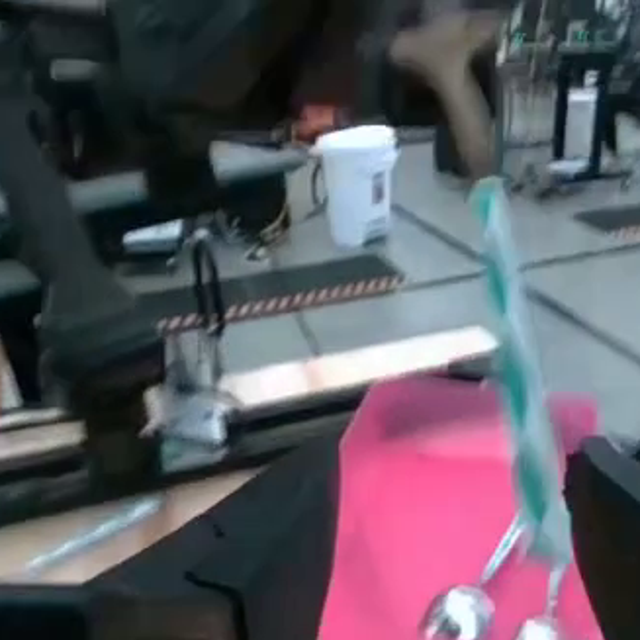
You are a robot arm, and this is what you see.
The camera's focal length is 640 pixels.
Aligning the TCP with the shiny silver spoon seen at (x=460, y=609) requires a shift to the right.
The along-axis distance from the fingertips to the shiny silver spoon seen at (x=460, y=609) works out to 9 inches.
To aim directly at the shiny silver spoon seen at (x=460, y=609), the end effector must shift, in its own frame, down.
